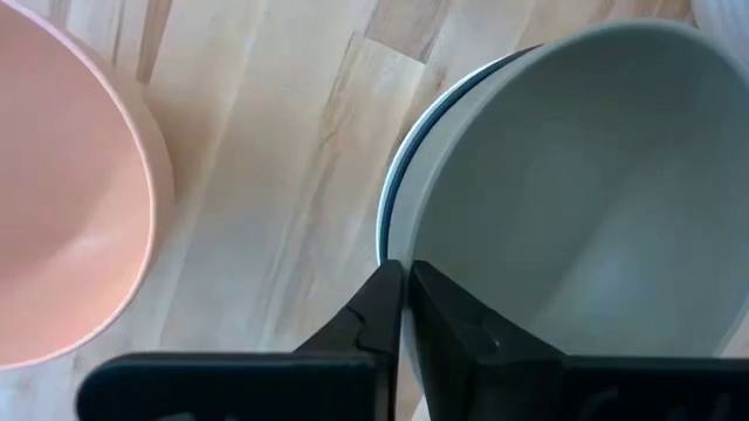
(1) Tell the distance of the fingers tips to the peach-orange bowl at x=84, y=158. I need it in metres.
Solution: 0.203
